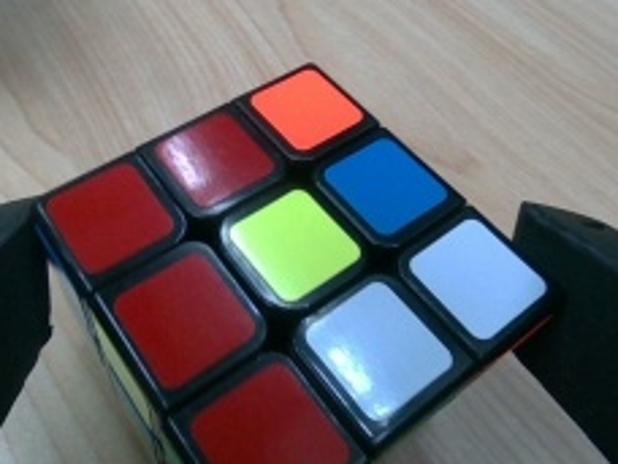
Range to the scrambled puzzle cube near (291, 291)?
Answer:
0.079 m
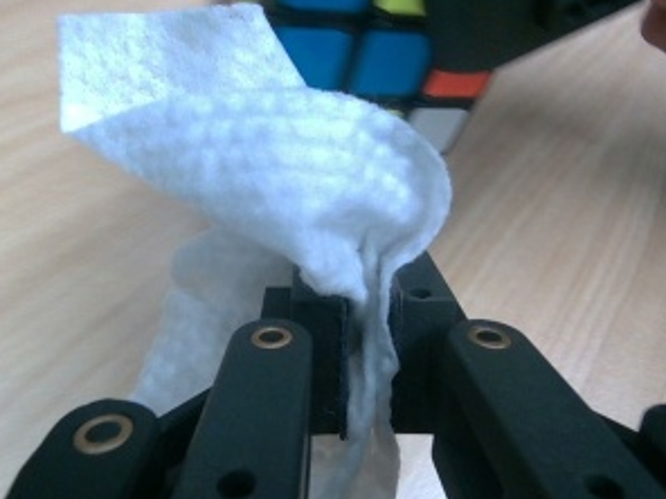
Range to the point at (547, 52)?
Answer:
0.250 m
